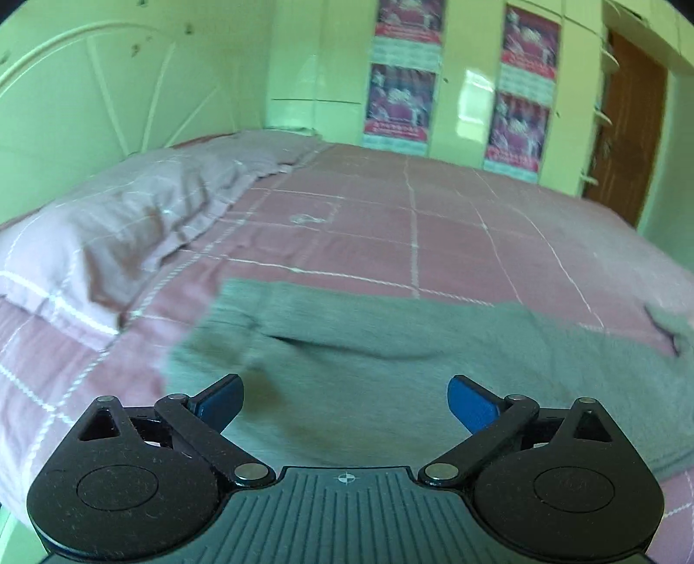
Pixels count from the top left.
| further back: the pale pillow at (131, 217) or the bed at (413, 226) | bed |
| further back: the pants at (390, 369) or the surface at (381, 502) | pants at (390, 369) |
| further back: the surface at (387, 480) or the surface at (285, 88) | surface at (285, 88) |
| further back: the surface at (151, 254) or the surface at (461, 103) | surface at (461, 103) |
